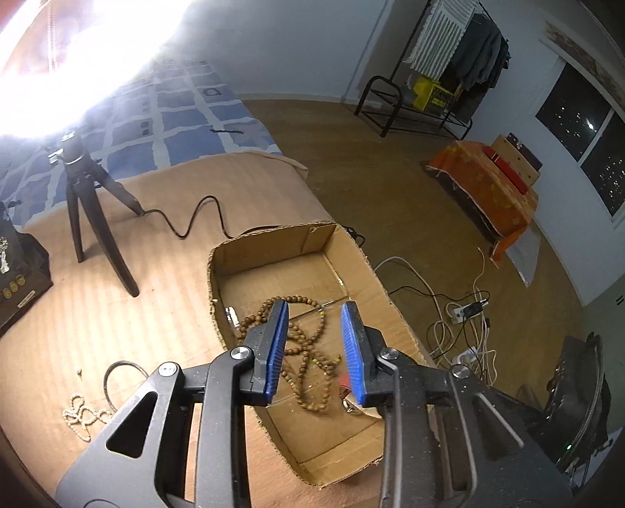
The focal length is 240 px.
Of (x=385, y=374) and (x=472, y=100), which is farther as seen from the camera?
(x=472, y=100)

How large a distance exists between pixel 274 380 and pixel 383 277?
0.755 metres

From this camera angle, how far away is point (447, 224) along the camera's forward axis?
43.84 inches

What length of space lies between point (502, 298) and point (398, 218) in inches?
28.01

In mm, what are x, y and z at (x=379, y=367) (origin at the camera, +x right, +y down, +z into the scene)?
(23, 42, 74)

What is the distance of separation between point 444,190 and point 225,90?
1.327m

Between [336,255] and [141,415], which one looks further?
[336,255]

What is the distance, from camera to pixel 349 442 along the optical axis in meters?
0.197

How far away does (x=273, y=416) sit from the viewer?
20.1 cm

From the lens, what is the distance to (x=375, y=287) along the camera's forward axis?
0.273 m

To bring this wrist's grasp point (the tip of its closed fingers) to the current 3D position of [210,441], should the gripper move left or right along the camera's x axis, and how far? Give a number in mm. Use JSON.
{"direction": "left", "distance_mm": 25}

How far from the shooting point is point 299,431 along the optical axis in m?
0.197

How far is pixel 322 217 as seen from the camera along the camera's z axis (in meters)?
0.411

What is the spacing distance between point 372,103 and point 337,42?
72.2 cm

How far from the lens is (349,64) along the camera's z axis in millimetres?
1444

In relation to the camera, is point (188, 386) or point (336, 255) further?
point (336, 255)

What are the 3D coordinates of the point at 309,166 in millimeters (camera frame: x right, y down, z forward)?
(-16, -362, 1049)

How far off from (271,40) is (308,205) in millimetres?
1381

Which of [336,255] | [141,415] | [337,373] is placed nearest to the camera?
[141,415]

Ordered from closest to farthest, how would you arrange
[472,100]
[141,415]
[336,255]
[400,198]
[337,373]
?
[141,415]
[337,373]
[336,255]
[400,198]
[472,100]

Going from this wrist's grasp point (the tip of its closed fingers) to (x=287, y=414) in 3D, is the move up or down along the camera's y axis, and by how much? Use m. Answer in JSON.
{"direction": "down", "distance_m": 0.141}

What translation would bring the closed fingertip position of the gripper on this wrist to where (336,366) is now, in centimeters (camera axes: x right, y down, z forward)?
(2.8, 10.3, 12.2)

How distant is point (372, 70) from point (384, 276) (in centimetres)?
175.6

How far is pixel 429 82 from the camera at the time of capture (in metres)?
1.386

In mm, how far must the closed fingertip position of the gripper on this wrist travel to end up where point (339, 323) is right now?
171

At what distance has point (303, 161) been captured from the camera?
1.055 meters

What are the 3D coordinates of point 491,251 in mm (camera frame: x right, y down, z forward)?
(1051, 27, 1131)
